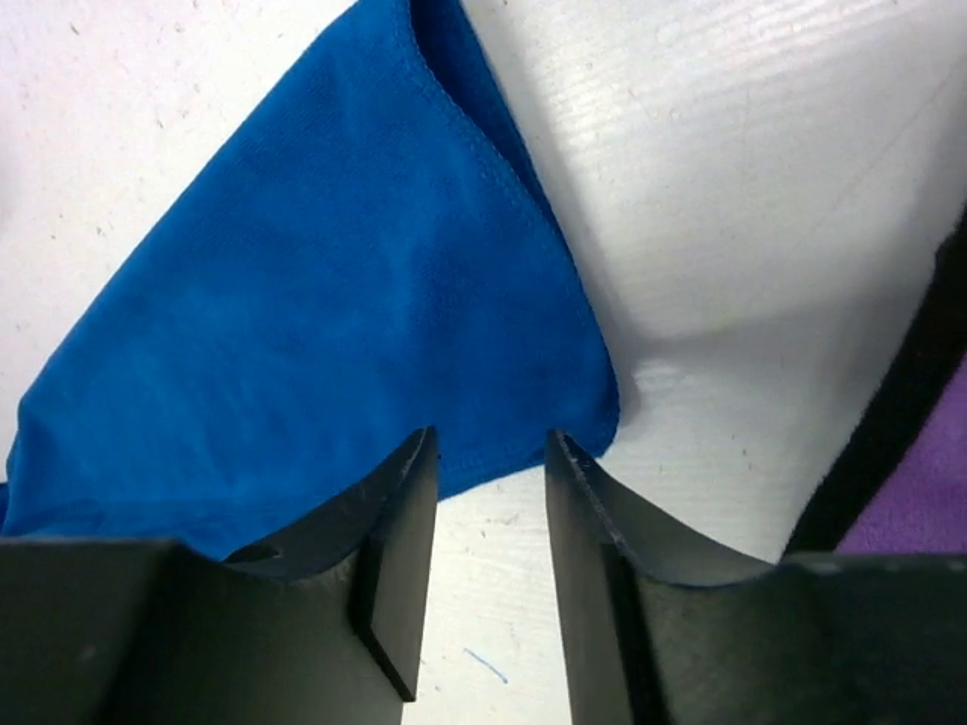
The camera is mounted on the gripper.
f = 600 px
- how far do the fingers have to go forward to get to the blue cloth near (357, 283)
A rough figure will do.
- Still 7 centimeters.
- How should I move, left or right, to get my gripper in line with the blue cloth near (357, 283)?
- It's left for the blue cloth near (357, 283).
